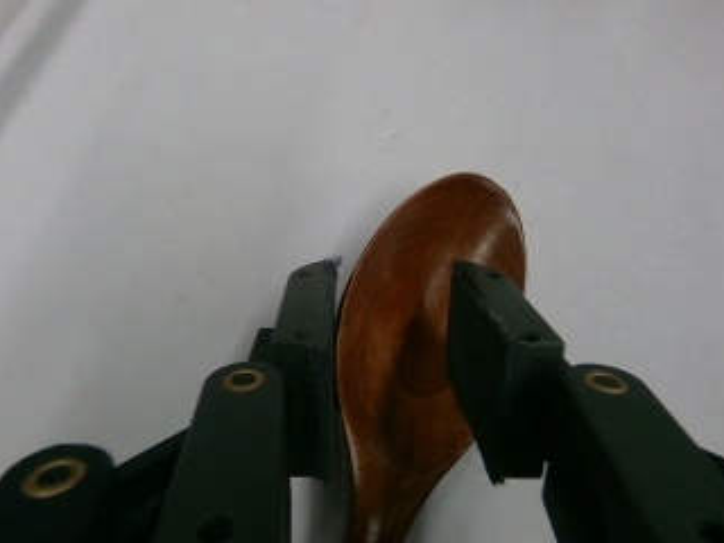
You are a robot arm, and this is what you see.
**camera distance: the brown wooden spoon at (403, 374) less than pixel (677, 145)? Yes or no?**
Yes

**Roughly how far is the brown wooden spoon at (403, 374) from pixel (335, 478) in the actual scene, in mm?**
23mm

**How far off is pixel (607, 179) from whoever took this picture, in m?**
0.145m

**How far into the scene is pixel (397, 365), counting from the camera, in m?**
0.093m

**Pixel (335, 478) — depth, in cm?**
9.1cm

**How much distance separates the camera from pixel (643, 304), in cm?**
13.0cm

